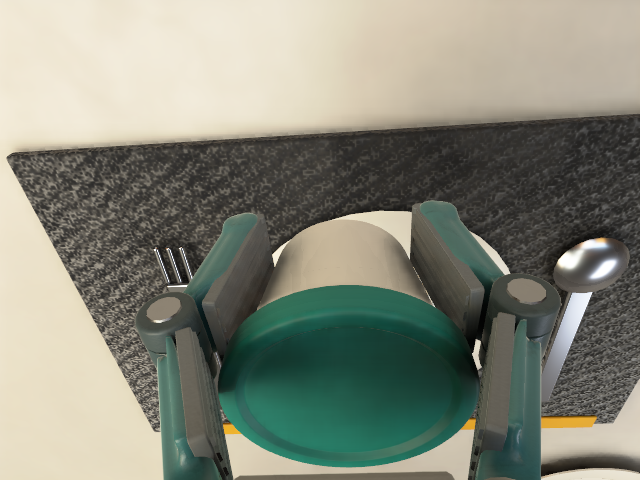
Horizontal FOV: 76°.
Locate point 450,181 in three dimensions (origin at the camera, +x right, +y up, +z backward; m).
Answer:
(0.074, 0.033, -0.233)

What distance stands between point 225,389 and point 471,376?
6.3cm

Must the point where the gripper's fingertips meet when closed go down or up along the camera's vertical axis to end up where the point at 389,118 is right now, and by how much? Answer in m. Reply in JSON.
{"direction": "up", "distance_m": 0.070}

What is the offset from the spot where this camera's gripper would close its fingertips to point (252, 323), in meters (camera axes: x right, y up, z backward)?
(-0.023, -0.016, 0.036)

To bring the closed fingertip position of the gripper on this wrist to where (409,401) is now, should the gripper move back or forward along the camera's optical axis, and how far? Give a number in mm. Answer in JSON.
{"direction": "back", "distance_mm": 24}

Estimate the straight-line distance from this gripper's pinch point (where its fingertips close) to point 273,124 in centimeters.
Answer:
11.6

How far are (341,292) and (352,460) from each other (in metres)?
0.065

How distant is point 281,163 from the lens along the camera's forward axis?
9.01 inches

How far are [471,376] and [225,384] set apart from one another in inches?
2.48

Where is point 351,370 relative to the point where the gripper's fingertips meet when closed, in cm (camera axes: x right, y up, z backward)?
(0.1, -2.9, 3.1)

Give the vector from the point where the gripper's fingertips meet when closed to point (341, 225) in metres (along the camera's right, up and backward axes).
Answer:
(0.000, 0.009, 0.000)

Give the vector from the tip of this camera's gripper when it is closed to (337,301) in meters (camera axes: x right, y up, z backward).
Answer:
(-0.003, -0.010, 0.043)

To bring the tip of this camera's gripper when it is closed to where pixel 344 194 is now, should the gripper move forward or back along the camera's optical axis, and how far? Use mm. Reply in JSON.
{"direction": "forward", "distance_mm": 103}

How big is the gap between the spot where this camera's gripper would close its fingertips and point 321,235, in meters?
0.009

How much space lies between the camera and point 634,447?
40.0 cm

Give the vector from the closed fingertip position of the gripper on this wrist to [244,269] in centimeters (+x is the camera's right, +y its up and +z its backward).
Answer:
(-2.9, -0.4, 1.5)

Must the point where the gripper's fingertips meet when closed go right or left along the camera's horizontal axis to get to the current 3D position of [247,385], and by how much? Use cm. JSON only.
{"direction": "left", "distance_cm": 2.6}

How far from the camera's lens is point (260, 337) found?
0.317 feet

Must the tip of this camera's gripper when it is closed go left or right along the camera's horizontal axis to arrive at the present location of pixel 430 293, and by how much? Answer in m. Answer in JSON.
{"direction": "right", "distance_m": 0.028}

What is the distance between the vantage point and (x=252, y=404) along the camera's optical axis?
115 millimetres
